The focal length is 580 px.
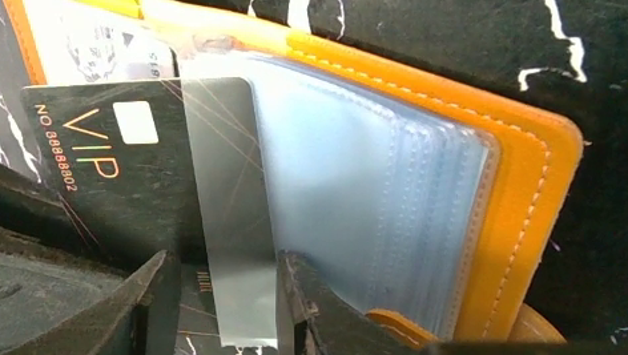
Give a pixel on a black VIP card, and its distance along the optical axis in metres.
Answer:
(116, 168), 0.139 metres

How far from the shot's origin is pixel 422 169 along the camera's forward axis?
10.7 centimetres

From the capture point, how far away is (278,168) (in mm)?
132

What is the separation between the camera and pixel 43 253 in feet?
0.452

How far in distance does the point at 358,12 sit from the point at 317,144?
0.090 feet

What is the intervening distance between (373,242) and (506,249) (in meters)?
0.028

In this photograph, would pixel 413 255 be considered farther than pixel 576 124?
Yes

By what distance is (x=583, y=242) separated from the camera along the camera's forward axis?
4.08 inches

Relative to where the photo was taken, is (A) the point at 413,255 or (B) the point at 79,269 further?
(B) the point at 79,269

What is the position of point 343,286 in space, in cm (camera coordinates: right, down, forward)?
(0.7, 2.6, 13.7)

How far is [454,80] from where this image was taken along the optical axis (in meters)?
0.103

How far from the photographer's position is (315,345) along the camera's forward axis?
83 millimetres

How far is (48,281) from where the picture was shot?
138 mm

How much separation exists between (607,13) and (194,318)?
0.438 ft

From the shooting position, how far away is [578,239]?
0.104 metres

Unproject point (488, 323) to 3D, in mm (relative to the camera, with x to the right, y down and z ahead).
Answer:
(34, 29, 117)

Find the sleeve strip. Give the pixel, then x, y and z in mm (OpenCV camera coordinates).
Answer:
[241, 269], at (-20, 25, 155)

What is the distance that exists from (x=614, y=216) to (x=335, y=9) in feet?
0.197

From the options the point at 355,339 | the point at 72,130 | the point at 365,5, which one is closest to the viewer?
the point at 355,339
